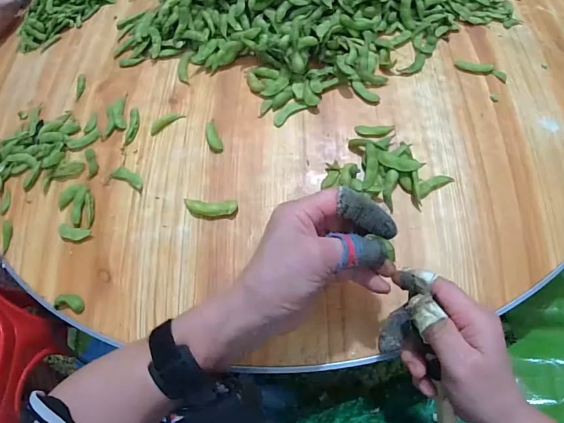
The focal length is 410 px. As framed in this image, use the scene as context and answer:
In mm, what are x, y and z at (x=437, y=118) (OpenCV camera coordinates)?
(174, -110, 433)

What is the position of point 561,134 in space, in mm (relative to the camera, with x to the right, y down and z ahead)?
(346, -108, 415)

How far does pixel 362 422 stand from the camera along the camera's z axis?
0.337m

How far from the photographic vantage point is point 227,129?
0.450 metres

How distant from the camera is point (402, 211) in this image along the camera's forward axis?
1.310ft

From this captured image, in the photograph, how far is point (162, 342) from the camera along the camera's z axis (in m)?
0.263

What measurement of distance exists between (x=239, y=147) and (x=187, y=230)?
0.350 feet

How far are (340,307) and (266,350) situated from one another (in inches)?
3.14

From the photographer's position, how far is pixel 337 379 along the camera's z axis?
48.7cm

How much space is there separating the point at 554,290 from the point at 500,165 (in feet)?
0.611

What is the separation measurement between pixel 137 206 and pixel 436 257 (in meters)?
0.317

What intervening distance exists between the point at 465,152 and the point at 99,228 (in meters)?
0.413

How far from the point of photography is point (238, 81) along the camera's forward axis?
0.473 m

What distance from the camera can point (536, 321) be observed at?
0.448 m

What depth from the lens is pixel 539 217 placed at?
0.380 m

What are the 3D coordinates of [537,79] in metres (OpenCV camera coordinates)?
(0.336, -0.190, 0.448)

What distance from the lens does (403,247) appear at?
38.5 cm
